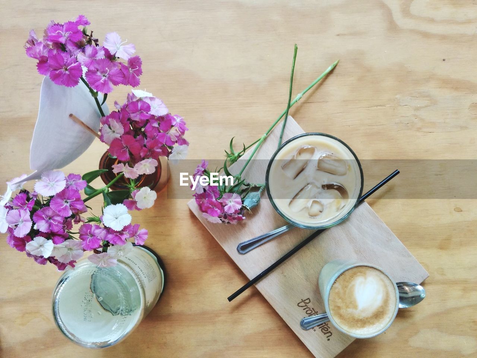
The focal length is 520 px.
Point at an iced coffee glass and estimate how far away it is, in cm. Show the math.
Position in the image: (313, 180)
Edges: (267, 191), (361, 170)
Span in pixels = sqrt((361 - 267)^2 + (191 - 170)^2) = 96 px
True span ≈ 9.1 cm
Depth = focal length * true span / span in pixels = 520 * 9.1 / 96 = 49.3 cm
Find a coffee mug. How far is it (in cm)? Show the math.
Position in the image: (358, 298)
Edges: (324, 266), (389, 324)
Span in pixels = sqrt((389 - 324)^2 + (324 - 266)^2) = 87 px
True span ≈ 8.0 cm
Depth = focal length * true span / span in pixels = 520 * 8.0 / 87 = 47.8 cm
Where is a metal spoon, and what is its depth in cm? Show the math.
Position in the image: (405, 302)
Edges: (299, 324), (424, 289)
Span in pixels = sqrt((424 - 299)^2 + (324 - 289)^2) = 130 px
True span ≈ 12.6 cm
Depth = focal length * true span / span in pixels = 520 * 12.6 / 130 = 50.4 cm
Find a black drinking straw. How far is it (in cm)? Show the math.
Position in the image: (304, 243)
Edges: (228, 301), (398, 172)
Span in pixels = sqrt((398 - 228)^2 + (301 - 172)^2) = 213 px
True span ≈ 21.1 cm
Depth = focal length * true span / span in pixels = 520 * 21.1 / 213 = 51.5 cm
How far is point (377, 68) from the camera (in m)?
0.539
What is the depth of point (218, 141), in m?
0.537
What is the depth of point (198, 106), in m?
0.537
